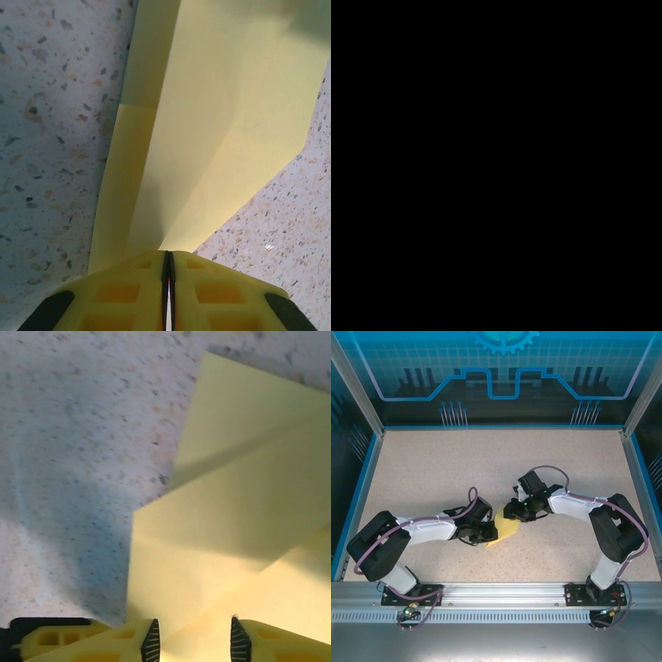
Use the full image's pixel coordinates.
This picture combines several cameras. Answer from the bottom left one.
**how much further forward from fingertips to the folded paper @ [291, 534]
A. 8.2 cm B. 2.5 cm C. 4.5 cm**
B. 2.5 cm

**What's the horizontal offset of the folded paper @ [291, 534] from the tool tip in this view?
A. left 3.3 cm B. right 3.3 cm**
B. right 3.3 cm

